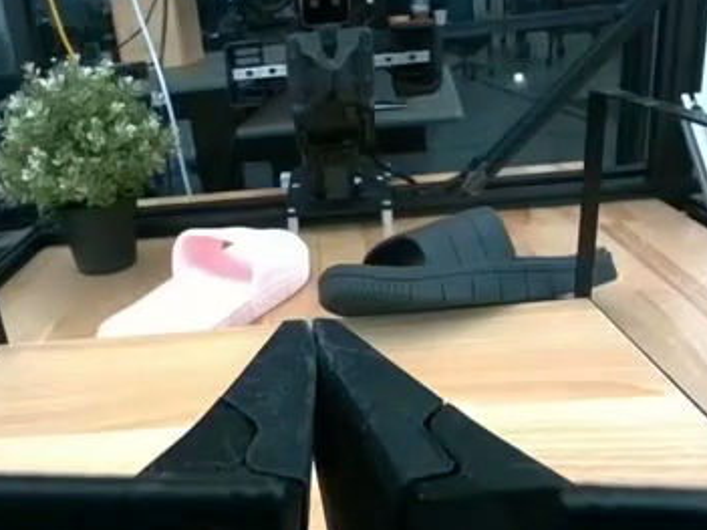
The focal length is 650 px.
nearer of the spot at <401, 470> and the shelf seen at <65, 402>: the spot at <401, 470>
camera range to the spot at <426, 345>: 416 mm
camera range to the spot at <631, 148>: 809 mm
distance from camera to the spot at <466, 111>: 1063 mm
